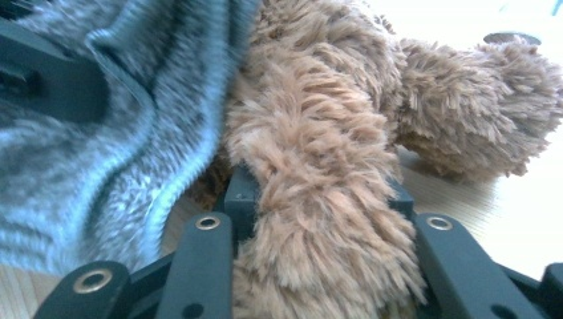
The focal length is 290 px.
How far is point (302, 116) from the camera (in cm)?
8.2
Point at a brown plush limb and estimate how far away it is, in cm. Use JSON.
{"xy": [481, 110], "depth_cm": 11.9}
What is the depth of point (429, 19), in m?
0.366
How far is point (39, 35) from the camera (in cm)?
9.2
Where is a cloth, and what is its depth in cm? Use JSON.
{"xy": [181, 39], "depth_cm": 9.5}
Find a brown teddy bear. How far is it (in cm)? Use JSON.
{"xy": [347, 91], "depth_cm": 8.5}
